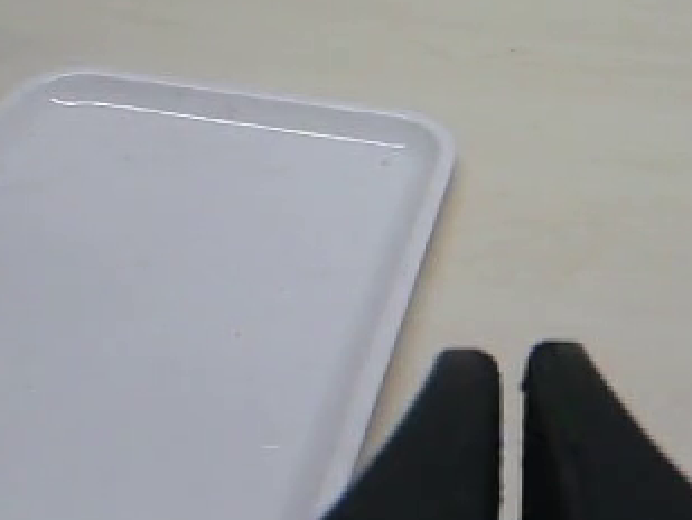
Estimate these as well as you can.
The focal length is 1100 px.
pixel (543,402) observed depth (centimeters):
10.2
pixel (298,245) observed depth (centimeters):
43.2
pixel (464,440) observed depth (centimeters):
9.4
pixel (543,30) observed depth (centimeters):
54.9
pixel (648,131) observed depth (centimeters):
47.8
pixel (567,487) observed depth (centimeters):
8.6
